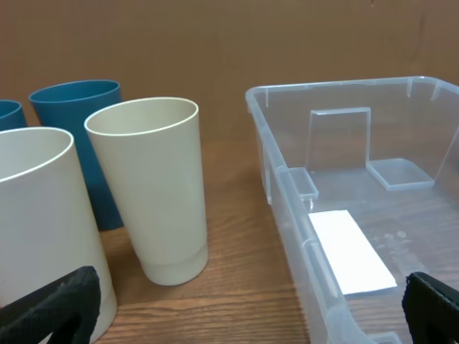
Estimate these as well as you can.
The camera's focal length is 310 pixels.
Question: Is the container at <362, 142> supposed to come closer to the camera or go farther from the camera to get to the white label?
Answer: closer

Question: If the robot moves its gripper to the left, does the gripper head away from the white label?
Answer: Yes

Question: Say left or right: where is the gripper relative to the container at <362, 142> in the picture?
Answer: left

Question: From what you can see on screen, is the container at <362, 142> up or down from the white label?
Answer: up

